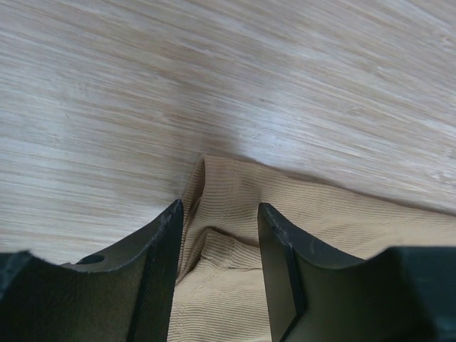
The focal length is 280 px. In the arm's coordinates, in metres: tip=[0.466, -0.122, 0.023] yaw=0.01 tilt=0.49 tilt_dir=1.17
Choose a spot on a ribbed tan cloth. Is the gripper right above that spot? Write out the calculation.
Ribbed tan cloth: at (219, 306)
Where the gripper would land: (220, 202)
Error right in the image ≈ -0.001 m
Error up in the image ≈ -0.087 m
Image right, in the arm's axes = (cos(yaw), sin(yaw)) = (cos(0.01), sin(0.01)) = (1.000, 0.010)
Image up, in the arm's axes = (-sin(yaw), cos(yaw)) = (-0.010, 1.000)
Move = error right · image right + error up · image up = -0.001 · (1.000, 0.010) + (-0.087) · (-0.010, 1.000) = (0.000, -0.087) m
Goal = tip + move = (0.466, -0.122) + (0.000, -0.087) = (0.466, -0.209) m
Length of the move = √(0.000² + (-0.087)²) = 0.087 m
Lined up (within 0.02 m)? 0.087 ≥ 0.02, so no
